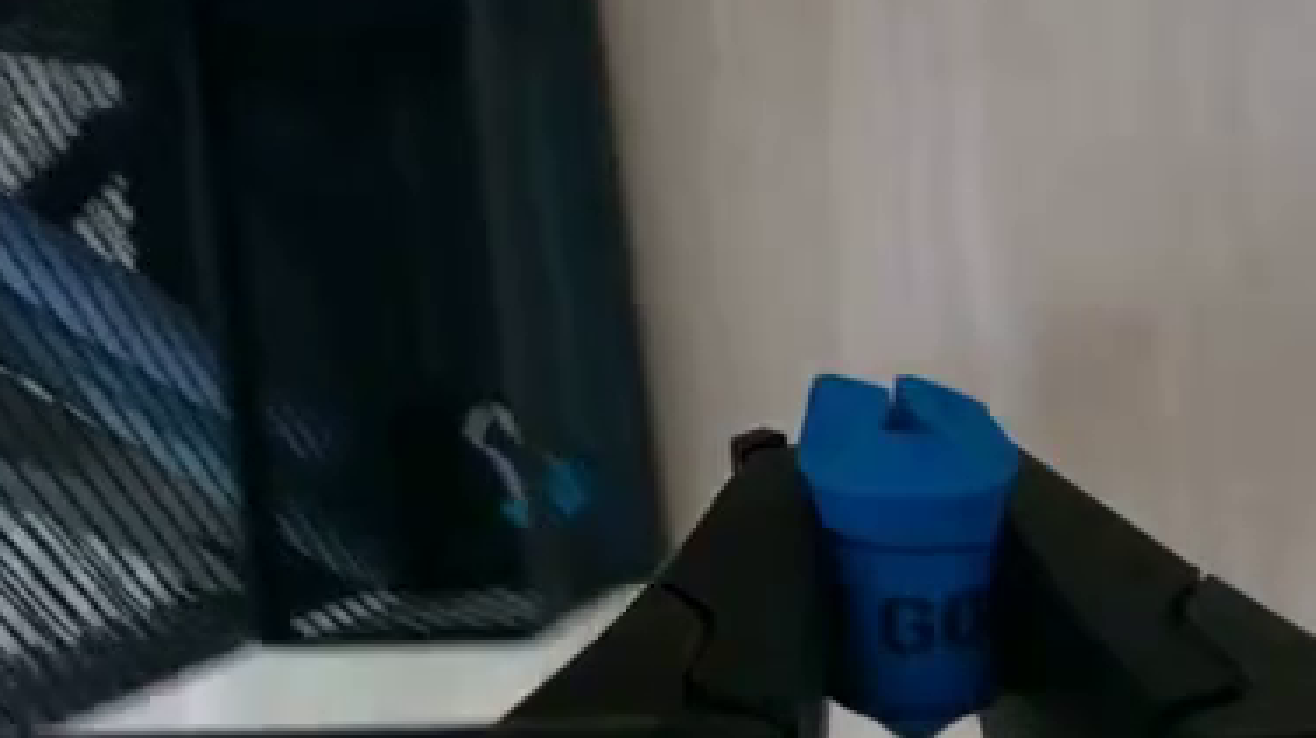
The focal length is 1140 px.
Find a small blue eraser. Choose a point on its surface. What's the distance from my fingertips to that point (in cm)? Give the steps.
Where the fingertips would meet: at (880, 471), depth ≈ 11.0 cm
Small blue eraser: at (911, 456), depth ≈ 8.8 cm
Forward = object depth - fingertip depth = 8.8 - 11.0 = -2.2 cm
Right of the fingertips ≈ 0.0 cm
Down from the fingertips ≈ -0.5 cm
Straight-line distance = √(forward² + right² + down²) = √((-2.2)² + 0.0² + (-0.5)²) = 2.3 cm
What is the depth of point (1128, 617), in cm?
6.8
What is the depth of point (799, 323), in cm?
17.9
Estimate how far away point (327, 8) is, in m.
0.201
